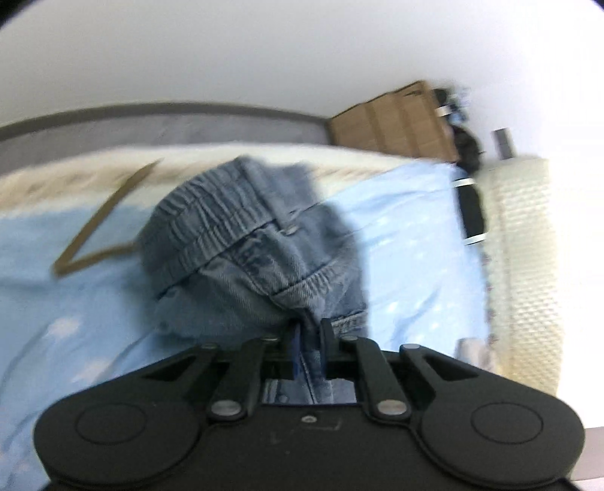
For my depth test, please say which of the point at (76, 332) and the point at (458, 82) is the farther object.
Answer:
The point at (458, 82).
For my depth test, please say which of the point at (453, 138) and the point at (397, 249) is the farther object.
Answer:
The point at (453, 138).
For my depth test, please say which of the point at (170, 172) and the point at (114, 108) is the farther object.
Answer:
The point at (114, 108).
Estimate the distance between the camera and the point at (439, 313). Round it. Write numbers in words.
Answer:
Seventy-nine centimetres.
